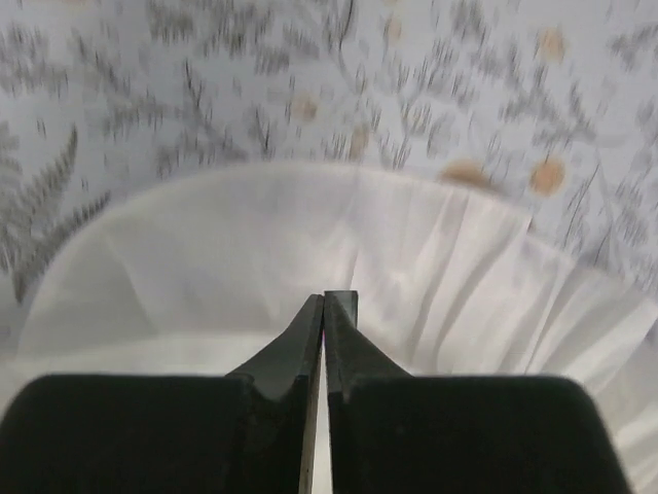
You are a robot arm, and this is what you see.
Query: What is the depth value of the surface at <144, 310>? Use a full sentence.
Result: The camera is separated from the surface at <144, 310> by 16.6 cm.
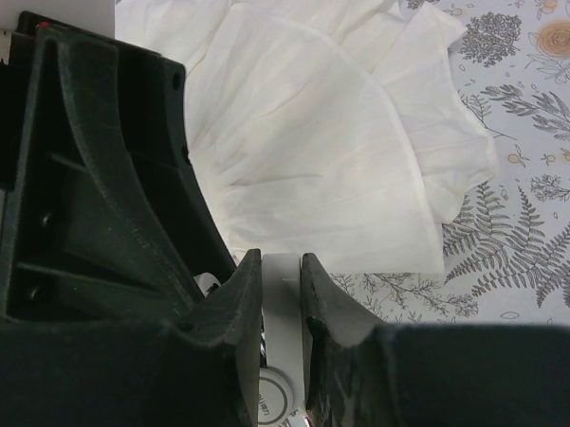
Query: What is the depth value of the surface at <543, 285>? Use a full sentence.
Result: The camera is separated from the surface at <543, 285> by 27.9 cm.
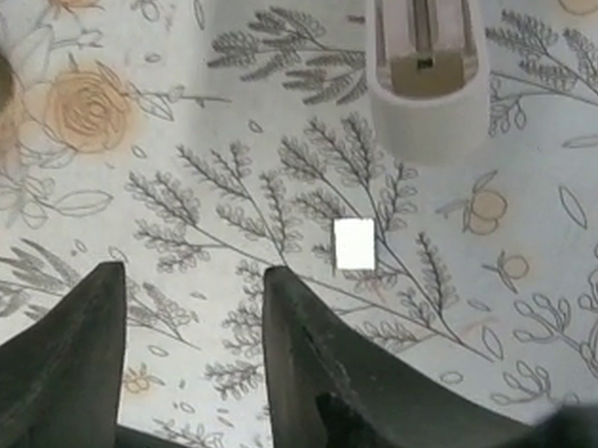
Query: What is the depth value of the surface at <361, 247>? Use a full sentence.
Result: The camera is separated from the surface at <361, 247> by 22.4 cm.
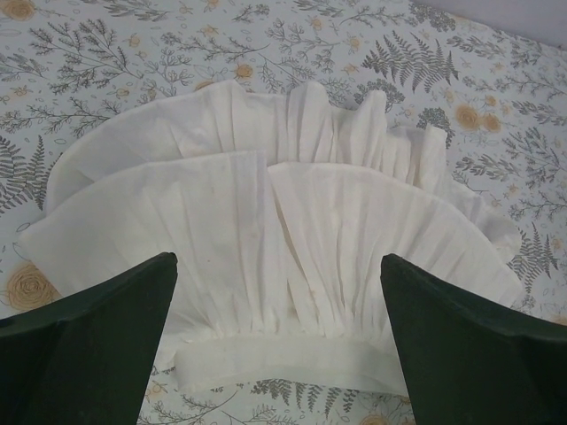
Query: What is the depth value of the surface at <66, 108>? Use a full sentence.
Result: The camera is separated from the surface at <66, 108> by 35.7 cm.
